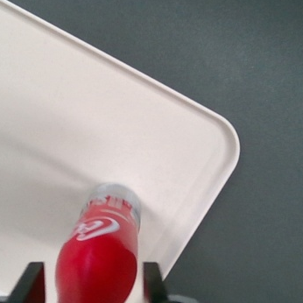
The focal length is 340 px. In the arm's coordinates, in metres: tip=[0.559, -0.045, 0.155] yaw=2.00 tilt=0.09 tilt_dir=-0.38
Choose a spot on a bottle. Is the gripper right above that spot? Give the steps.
Bottle: pixel (98, 250)
Spot straight below the gripper: (88, 279)
Error right in the picture: about 0.003 m
Error up in the picture: about 0.006 m
Picture right, in the arm's axes = (cos(yaw), sin(yaw)) = (cos(2.00), sin(2.00)) = (-0.416, 0.909)
Picture up, in the arm's axes = (-sin(yaw), cos(yaw)) = (-0.909, -0.416)
Move = error right * picture right + error up * picture up = 0.003 * (-0.416, 0.909) + 0.006 * (-0.909, -0.416) = (-0.007, 0.000) m
Target = tip + move = (0.559, -0.045) + (-0.007, 0.000) = (0.552, -0.045) m
Distance to move = sqrt((-0.007)^2 + 0.000^2) = 0.007 m
Lined up (within 0.02 m)? 0.007 < 0.02, so yes
